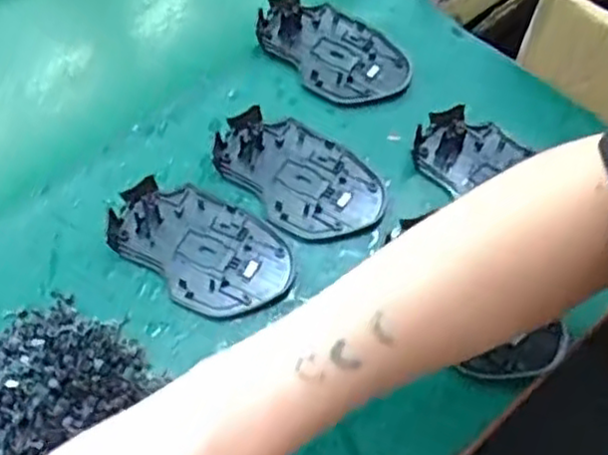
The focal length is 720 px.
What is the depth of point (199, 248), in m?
0.430
